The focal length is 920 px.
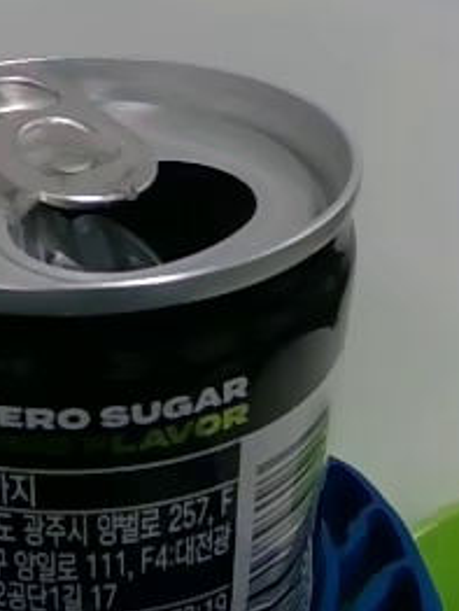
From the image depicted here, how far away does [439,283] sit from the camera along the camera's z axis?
32.9 cm

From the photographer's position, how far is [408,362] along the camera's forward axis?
33.4 centimetres

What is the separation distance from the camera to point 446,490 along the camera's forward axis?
37.5cm

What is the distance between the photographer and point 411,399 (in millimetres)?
343

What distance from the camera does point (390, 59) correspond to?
28.1cm

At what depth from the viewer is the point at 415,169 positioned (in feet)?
0.984
